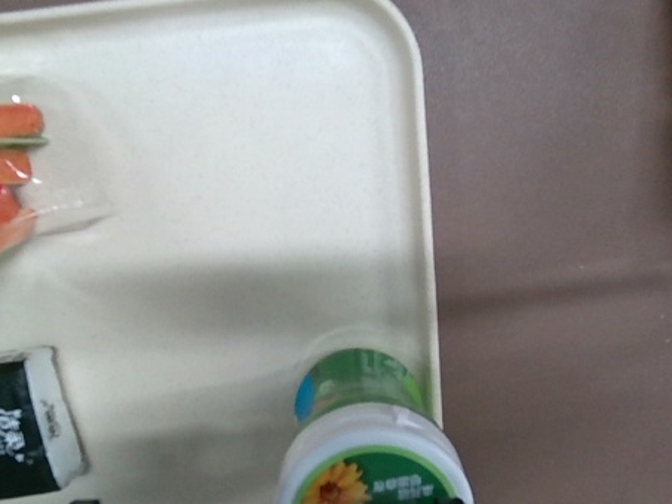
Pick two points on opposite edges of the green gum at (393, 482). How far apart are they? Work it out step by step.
Physical span ≈ 5.2 cm
Edges: (283, 460), (474, 499)
Apparent span = √((474 - 283)² + (499 - 460)²) = 195 px
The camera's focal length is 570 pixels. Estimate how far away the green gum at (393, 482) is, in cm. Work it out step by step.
Distance = focal length · physical span / apparent span = 570 · 5.2 / 195 = 15.2 cm
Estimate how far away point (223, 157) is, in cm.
21.4
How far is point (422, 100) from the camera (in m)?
0.203
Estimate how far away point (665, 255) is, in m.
0.218
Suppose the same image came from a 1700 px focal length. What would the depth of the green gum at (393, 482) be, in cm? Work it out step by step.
Distance = focal length · physical span / apparent span = 1700 · 5.2 / 195 = 45.3 cm
